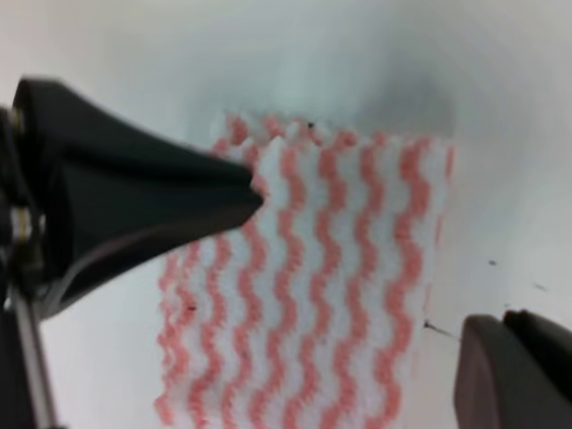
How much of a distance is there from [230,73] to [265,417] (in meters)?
0.130

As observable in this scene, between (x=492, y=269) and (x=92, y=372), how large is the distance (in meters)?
0.170

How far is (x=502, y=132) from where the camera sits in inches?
8.16

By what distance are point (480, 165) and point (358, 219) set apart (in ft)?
0.144

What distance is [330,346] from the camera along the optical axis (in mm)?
209

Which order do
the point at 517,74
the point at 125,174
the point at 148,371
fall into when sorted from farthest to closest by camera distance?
the point at 148,371
the point at 517,74
the point at 125,174

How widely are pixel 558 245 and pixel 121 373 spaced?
0.577ft

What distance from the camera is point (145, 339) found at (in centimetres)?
25.6

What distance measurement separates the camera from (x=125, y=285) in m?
0.260

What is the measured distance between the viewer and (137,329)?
0.258 m

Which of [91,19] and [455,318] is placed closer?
[455,318]

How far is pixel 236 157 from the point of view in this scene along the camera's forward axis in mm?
229

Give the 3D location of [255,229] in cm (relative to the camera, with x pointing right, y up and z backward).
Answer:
(-1.1, -0.5, -22.2)

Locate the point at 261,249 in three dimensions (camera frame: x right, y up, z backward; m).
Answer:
(-0.009, -0.013, -0.221)

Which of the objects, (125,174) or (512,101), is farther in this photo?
(512,101)

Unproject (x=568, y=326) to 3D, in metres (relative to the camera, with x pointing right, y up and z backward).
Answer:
(0.088, -0.035, -0.198)

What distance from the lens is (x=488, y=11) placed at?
0.210 meters

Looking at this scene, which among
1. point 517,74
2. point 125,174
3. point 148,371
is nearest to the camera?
point 125,174

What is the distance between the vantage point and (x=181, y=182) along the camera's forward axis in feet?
0.469

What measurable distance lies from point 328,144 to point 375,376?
0.080m

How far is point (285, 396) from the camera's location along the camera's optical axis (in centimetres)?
21.2

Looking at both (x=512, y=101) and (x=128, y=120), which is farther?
(x=128, y=120)

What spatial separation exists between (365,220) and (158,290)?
0.096 meters
